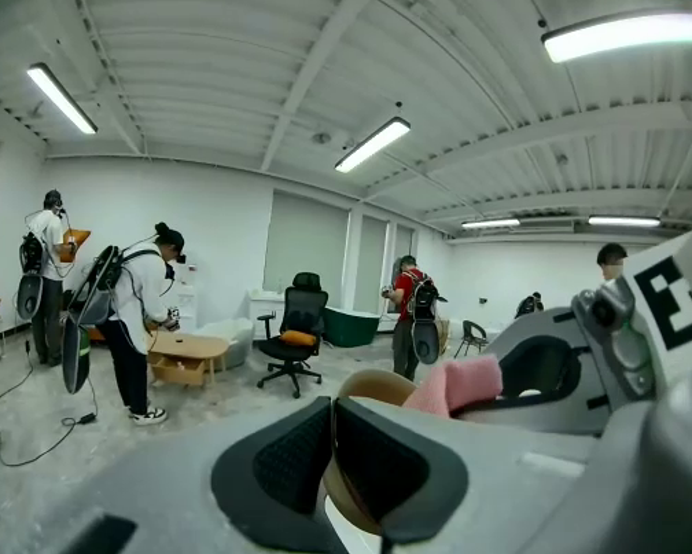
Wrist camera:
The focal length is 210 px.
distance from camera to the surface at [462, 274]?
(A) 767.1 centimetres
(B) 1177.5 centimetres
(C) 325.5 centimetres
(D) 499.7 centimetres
D
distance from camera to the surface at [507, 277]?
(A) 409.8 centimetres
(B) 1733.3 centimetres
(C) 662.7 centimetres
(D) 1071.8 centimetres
A
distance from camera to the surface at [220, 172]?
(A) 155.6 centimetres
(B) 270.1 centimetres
B
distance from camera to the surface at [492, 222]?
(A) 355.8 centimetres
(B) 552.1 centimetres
A
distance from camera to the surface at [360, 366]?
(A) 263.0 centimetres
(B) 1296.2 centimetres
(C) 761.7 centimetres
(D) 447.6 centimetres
A
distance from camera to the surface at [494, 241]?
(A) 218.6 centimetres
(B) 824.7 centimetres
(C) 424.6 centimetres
C
